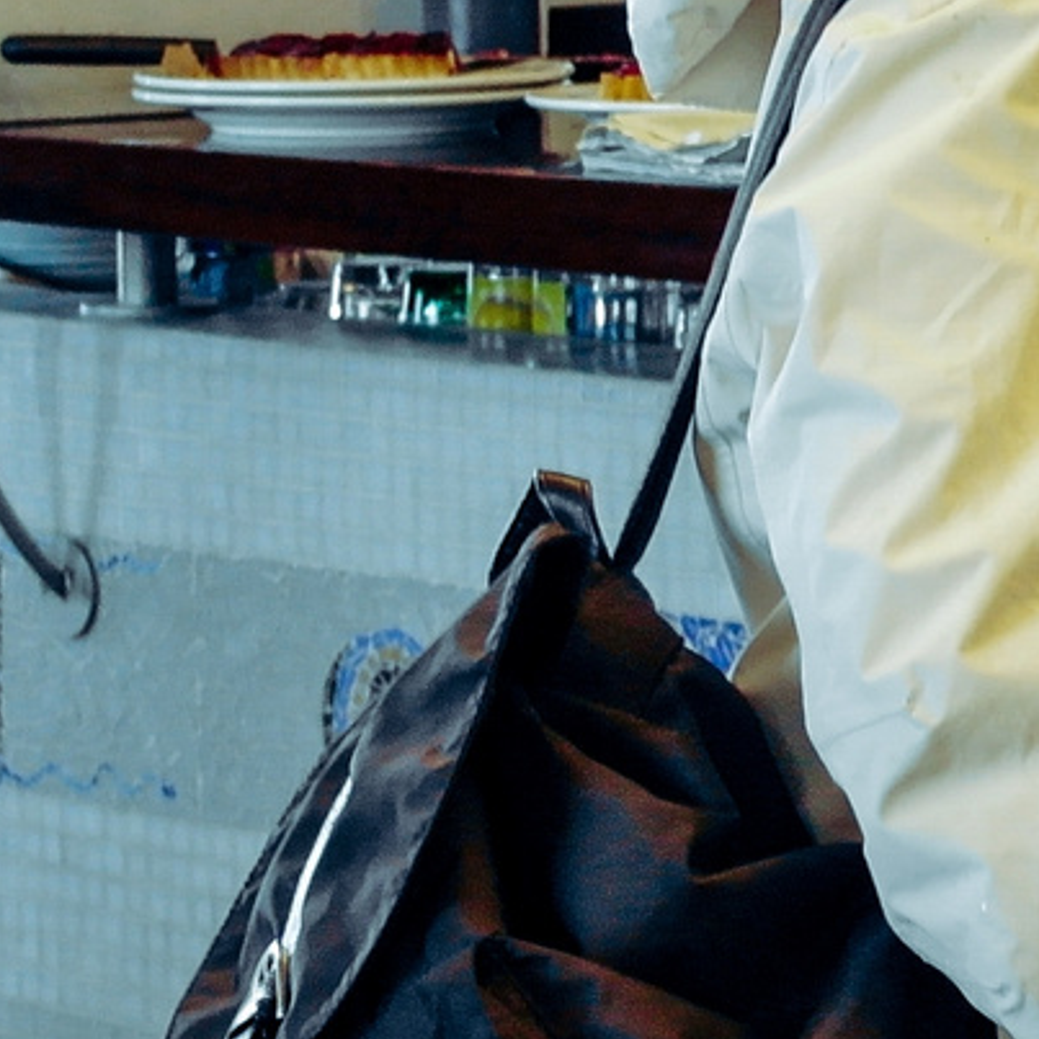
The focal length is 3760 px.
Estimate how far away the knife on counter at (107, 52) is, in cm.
243.4
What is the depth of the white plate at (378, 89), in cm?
226.2
